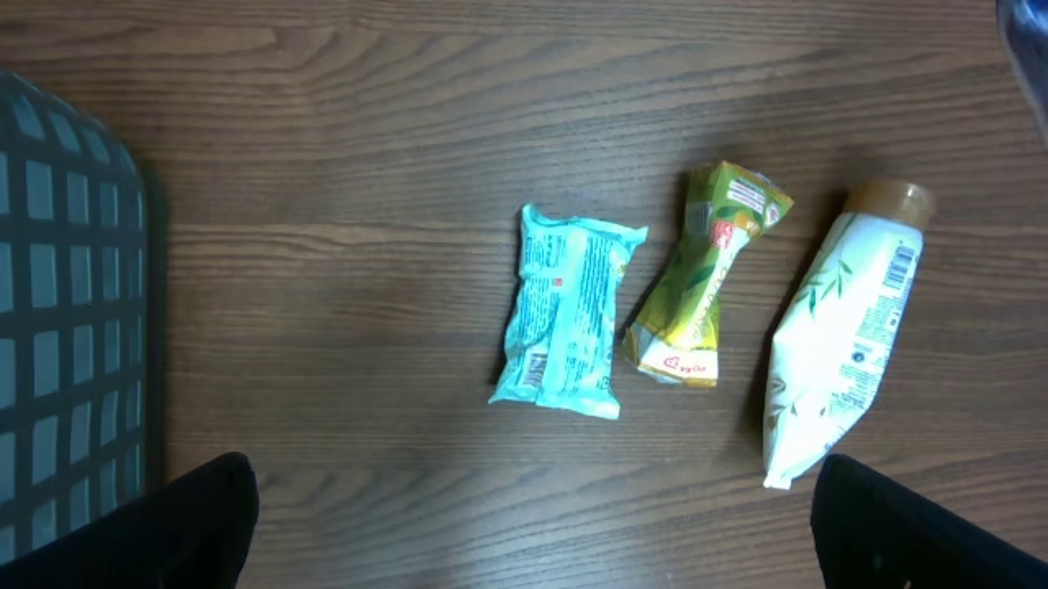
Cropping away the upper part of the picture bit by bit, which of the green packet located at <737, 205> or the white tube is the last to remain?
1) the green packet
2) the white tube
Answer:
2) the white tube
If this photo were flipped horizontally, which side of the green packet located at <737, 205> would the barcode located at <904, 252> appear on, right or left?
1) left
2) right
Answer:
1) left
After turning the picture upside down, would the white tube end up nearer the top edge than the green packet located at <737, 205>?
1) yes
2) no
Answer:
1) yes
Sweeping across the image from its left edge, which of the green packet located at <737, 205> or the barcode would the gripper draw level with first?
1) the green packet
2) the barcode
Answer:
1) the green packet
